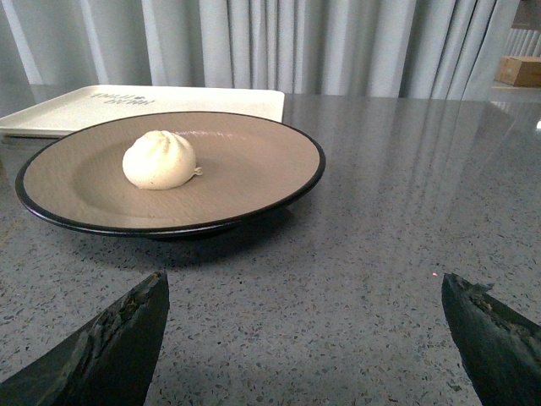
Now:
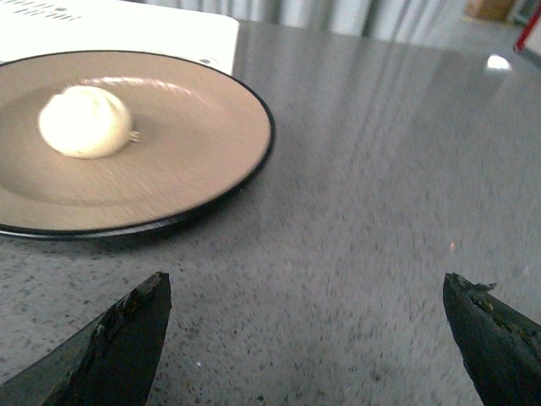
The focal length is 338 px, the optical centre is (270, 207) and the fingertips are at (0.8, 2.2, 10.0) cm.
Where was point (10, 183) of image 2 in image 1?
[96, 204]
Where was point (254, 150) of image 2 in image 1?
[306, 173]
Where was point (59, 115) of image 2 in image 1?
[138, 151]
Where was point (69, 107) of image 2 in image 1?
[146, 144]
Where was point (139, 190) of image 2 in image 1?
[202, 211]
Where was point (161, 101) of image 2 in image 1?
[221, 148]
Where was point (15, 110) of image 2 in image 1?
[103, 157]
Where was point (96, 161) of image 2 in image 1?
[166, 191]
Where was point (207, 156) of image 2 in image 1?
[261, 183]
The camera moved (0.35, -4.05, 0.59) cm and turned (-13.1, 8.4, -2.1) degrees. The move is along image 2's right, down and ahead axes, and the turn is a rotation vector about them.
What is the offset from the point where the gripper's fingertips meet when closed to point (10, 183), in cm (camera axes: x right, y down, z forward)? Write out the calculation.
Match in image 1: (96, 204)
Lens distortion: small
Without the rotation = (96, 204) rotated by (13.1, -8.4, 2.1) degrees = (22, 113)
Shift in y = 113 - 183 = -70 px
Pixels from centre = 113 - 207 = -94 px
Depth = (focal length × move down - pixels from centre × move ahead) / shift = (338 × (-4.05) - (-94) × 0.59) / (-70) = (-1368.9 - (-55.46)) / (-70) = -1313.44 / (-70) = 18.8 cm
Right of the camera ≈ -14.7 cm
Down from the camera ≈ -1.4 cm
From the fingertips = (right, down, depth) - fingertips = (-14.7, -1.4, 18.8) - (0.8, 2.2, 10.0) = (-15.5, -3.6, 8.8) cm
Between the fingers? no
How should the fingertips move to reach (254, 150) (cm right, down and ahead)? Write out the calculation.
Match in image 1: (306, 173)
Lens distortion: small
Without the rotation = (306, 173) rotated by (13.1, -8.4, 2.1) degrees = (259, 92)
Shift in y = 92 - 150 = -58 px
Pixels from centre = 92 - 207 = -115 px
Depth = (focal length × move down - pixels from centre × move ahead) / shift = (338 × (-4.05) - (-115) × 0.59) / (-58) = (-1368.9 - (-67.85)) / (-58) = -1301.05 / (-58) = 22.4 cm
Right of the camera = (x - centre x) × depth / focal length = (254 - 270) × 22.4 / 338 = -1.1 cm
Down from the camera = (y - centre y) × depth / focal length = (150 - 207) × 22.4 / 338 = -3.8 cm
From the fingertips = (right, down, depth) - fingertips = (-1.1, -3.8, 22.4) - (0.8, 2.2, 10.0) = (-1.9, -6.0, 12.4) cm
Between the fingers? no
